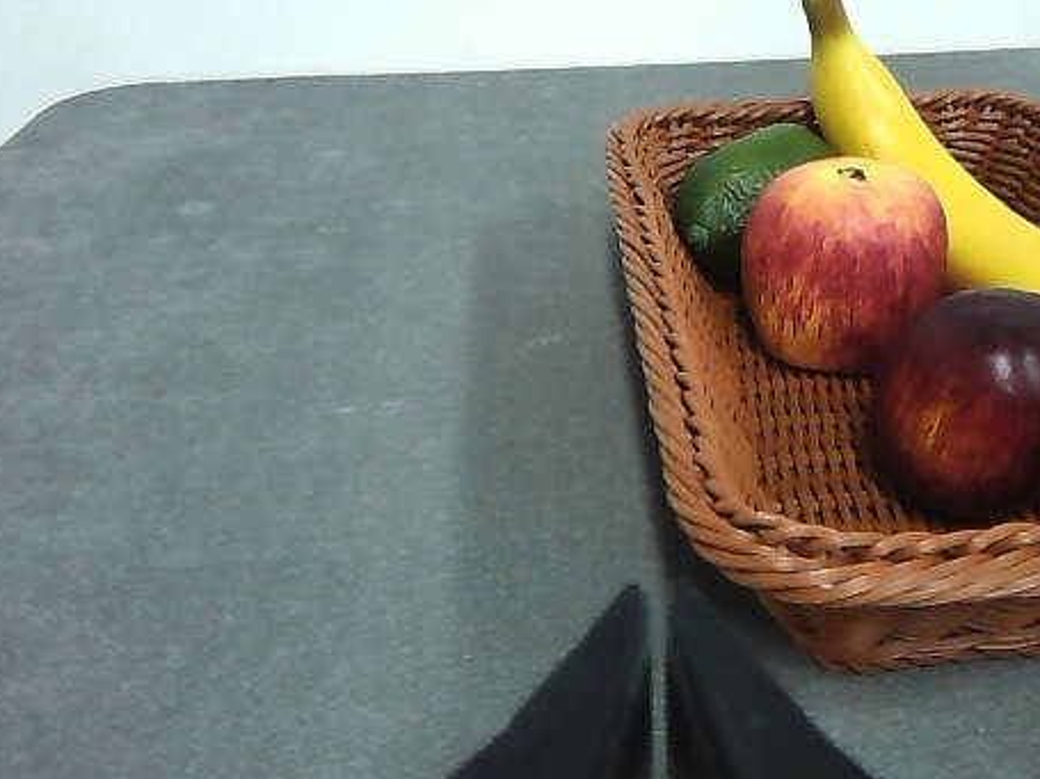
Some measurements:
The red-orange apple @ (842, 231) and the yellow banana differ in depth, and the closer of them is the red-orange apple.
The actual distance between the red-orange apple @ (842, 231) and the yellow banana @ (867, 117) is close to 10.1 cm.
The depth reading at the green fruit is 39.2 cm.
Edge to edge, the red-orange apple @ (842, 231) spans 6.7 cm.
